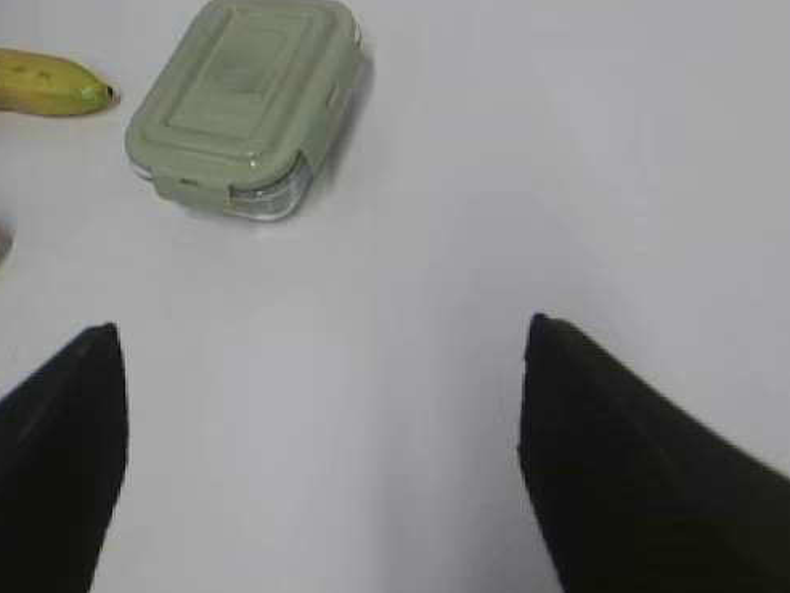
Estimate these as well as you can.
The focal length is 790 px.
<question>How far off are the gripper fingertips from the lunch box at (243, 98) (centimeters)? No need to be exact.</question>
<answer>31</answer>
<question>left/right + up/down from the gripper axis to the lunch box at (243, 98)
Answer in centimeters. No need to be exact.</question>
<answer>4 to the left and 4 down</answer>
